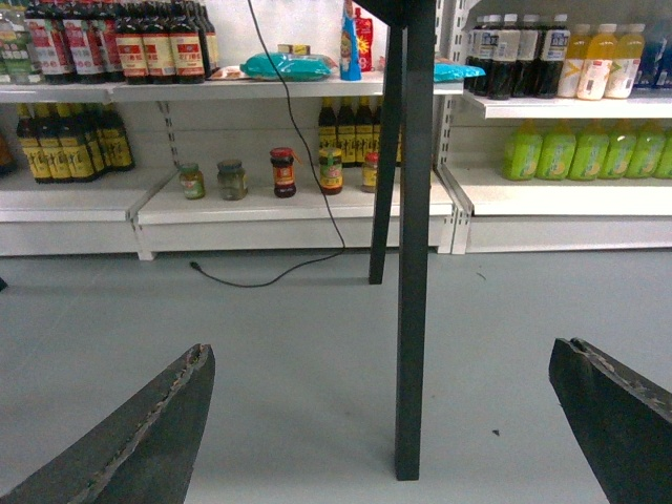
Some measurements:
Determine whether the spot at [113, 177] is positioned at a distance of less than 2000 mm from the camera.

yes

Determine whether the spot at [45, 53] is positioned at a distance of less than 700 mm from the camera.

no

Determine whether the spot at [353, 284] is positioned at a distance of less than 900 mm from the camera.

no

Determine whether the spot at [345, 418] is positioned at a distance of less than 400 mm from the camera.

no

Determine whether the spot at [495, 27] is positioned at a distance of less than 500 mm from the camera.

no

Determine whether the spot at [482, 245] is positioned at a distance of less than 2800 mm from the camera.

yes

